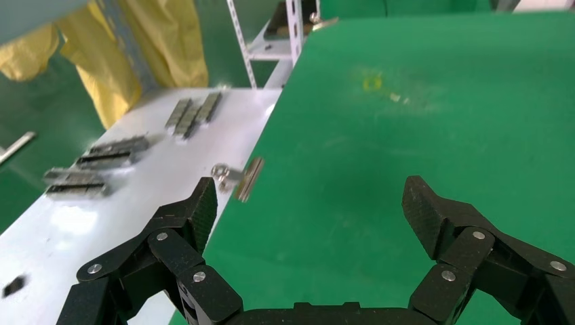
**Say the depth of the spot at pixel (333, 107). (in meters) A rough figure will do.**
Approximately 0.49 meters.

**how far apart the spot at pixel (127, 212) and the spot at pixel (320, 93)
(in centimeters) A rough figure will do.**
Approximately 41 centimeters.

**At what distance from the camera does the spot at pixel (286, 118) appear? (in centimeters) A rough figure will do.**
Approximately 48 centimeters.

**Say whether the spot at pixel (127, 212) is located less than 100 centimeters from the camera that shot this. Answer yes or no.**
Yes.

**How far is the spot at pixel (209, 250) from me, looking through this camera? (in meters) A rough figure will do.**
Approximately 0.33 meters.

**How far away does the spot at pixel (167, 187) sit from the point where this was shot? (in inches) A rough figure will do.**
Approximately 22 inches.

